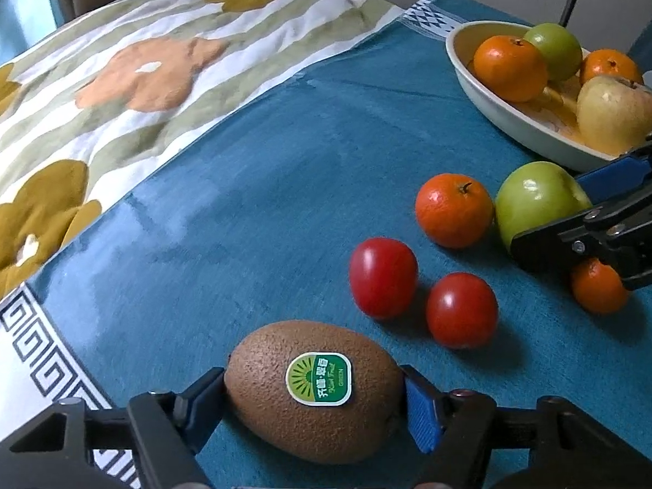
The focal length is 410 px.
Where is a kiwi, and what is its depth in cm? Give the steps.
Position in the image: (284, 366)
Edges: (228, 364), (397, 416)
Size in pixels = √((397 − 228)² + (416 − 364)²) = 177 px
Physical size ≈ 5.8 cm
Depth = focal length × physical size / size in pixels = 410 × 5.8 / 177 = 13.4 cm
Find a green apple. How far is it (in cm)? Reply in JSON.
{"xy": [537, 194], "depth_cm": 15.9}
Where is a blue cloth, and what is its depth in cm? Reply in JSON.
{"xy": [241, 234], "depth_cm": 20.5}
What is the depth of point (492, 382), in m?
0.16
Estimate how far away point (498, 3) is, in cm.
71.7
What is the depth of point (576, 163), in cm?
20.9
